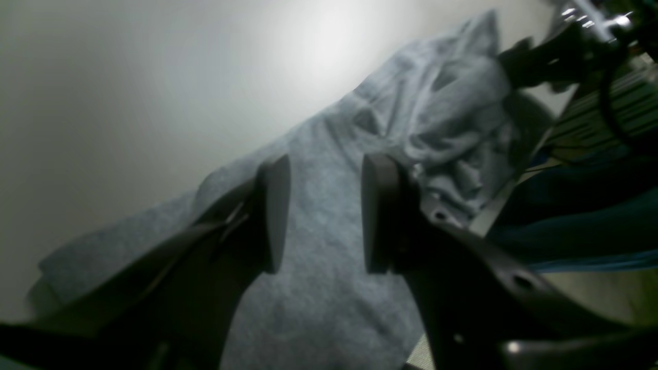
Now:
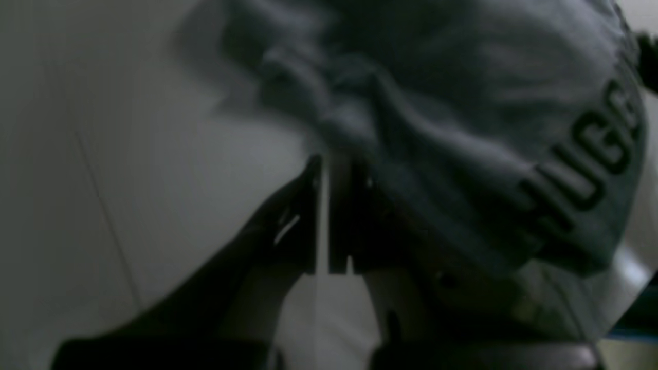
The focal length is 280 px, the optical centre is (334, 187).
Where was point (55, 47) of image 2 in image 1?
out of view
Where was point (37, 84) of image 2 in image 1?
out of view
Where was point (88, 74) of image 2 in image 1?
out of view
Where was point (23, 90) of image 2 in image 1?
out of view
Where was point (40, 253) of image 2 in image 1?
out of view
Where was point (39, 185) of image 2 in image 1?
out of view
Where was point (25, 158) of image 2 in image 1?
out of view
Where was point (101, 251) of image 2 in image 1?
out of view
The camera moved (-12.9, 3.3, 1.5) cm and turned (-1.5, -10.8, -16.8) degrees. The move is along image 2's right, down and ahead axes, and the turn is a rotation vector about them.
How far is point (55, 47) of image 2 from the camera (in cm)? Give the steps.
Match in image 1: out of view, so can't triangulate
Estimated depth ≈ 13.1 cm
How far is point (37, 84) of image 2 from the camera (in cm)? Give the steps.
Match in image 1: out of view, so can't triangulate
Estimated depth ≈ 12.6 cm
